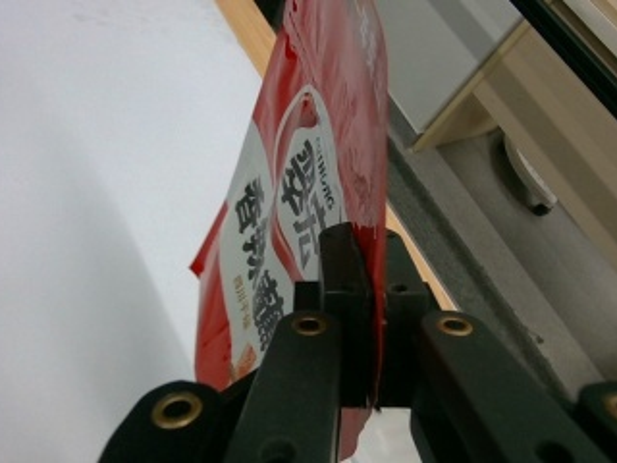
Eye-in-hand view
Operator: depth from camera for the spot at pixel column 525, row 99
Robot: roughly 49.9 inches
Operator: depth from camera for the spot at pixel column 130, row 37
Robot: roughly 18.9 inches
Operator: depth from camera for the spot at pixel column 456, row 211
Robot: roughly 61.1 inches
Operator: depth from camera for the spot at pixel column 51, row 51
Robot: roughly 16.8 inches
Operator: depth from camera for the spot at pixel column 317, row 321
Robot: roughly 2.9 inches
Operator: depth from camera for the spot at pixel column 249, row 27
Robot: roughly 23.4 inches
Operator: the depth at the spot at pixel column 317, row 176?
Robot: roughly 5.0 inches
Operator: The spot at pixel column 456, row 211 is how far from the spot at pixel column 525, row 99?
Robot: roughly 17.8 inches
